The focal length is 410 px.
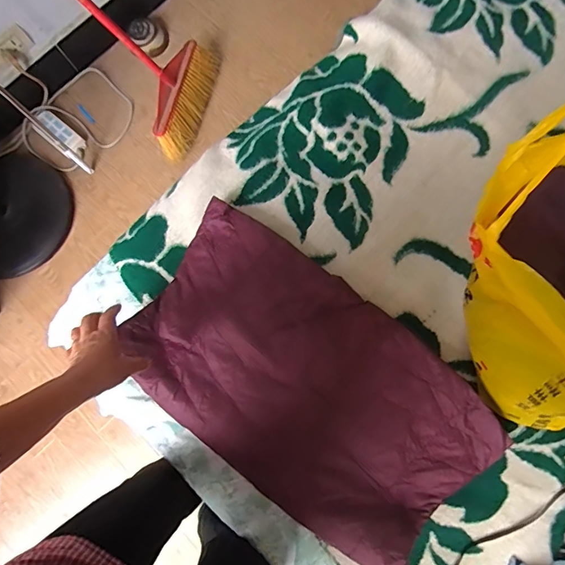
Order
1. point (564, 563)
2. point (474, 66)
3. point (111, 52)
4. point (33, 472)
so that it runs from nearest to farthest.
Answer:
point (564, 563) < point (474, 66) < point (33, 472) < point (111, 52)

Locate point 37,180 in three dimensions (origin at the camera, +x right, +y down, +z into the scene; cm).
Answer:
(-74.7, -31.5, 133.3)

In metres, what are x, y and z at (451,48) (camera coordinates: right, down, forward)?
(0.302, -0.417, 0.711)

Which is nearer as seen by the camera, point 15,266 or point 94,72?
point 15,266

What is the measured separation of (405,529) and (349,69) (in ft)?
2.478

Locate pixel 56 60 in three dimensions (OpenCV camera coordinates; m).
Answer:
(-0.706, -0.699, 1.356)

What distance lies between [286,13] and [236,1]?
205mm

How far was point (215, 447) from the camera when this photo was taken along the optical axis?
1.976 feet

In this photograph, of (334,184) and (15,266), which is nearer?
(334,184)

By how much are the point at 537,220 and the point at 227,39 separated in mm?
1251

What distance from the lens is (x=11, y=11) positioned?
1193 millimetres

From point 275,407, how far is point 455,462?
0.884 feet

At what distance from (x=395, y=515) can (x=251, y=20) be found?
4.777ft

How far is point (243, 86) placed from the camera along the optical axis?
4.515 ft

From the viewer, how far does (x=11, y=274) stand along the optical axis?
4.223 feet

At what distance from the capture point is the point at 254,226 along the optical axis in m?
0.659

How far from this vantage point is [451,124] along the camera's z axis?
68.4cm

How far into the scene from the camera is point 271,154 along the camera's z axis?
722mm

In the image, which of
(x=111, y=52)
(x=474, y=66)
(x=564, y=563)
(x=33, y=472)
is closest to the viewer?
(x=564, y=563)

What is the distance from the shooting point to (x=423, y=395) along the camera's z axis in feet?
1.914

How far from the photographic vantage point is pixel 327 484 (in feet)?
1.836

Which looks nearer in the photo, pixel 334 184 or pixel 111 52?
pixel 334 184

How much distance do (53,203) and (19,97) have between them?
34.4 cm
